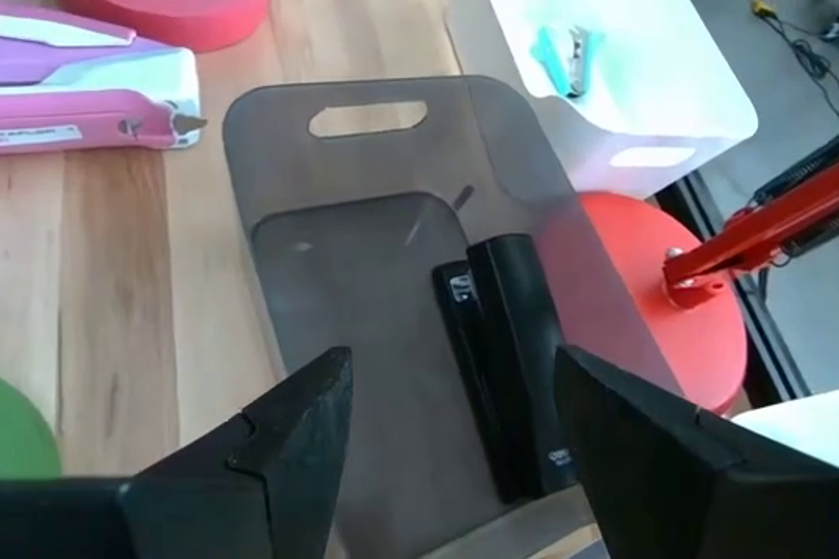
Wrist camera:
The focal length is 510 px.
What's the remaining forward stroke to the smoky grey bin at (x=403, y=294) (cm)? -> 15.1
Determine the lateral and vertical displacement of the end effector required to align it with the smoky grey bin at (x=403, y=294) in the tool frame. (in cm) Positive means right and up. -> [-1.6, -4.6]
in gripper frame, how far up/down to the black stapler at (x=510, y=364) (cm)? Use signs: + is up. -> -5.8
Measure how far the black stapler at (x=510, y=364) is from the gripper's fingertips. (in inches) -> 4.7
